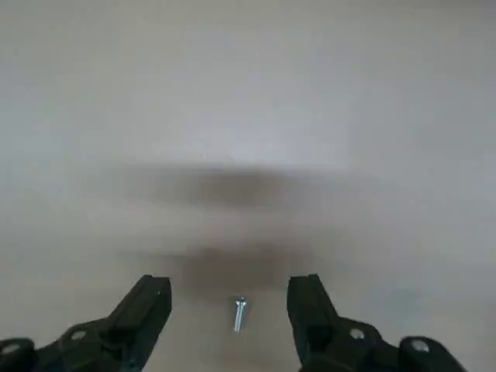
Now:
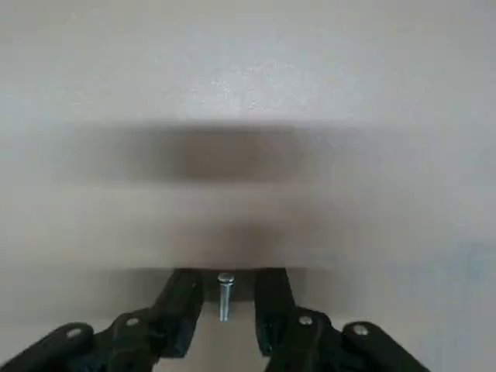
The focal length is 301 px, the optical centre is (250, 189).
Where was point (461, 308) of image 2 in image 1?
[394, 332]
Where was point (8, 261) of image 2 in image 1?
[102, 276]
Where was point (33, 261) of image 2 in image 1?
[118, 277]
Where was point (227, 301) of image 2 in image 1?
[240, 317]
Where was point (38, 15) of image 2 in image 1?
[148, 134]
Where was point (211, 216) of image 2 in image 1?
[235, 257]
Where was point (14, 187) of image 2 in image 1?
[114, 229]
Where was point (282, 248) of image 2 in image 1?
[277, 281]
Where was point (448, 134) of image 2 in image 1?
[384, 218]
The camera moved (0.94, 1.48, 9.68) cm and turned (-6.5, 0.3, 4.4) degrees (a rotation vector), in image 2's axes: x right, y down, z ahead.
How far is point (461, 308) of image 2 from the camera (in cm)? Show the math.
Same point in image 1: (394, 332)
Lens distortion: small
Corrected for the turn = (394, 332) rotated by (6.5, -0.3, -4.4) degrees = (395, 281)
Shift in x = 395 - 461 = -66 px
Pixels from centre = 395 - 250 = 145 px
Depth = (focal length · move right - pixels from centre · move ahead) / shift = (301 · 0.94 - 145 · 9.68) / (-66) = (282.94 - 1403.6) / (-66) = -1120.66 / (-66) = 17.0 cm
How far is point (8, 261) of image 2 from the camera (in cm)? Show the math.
Same point in image 1: (102, 276)
Lens distortion: small
Corrected for the turn = (102, 276) rotated by (6.5, -0.3, -4.4) degrees = (110, 251)
Shift in x = 110 - 8 = 102 px
Pixels from centre = 110 - 250 = -140 px
Depth = (focal length · move right - pixels from centre · move ahead) / shift = (301 · 0.94 - (-140) · 9.68) / 102 = (282.94 - (-1355.2)) / 102 = 1638.14 / 102 = 16.1 cm
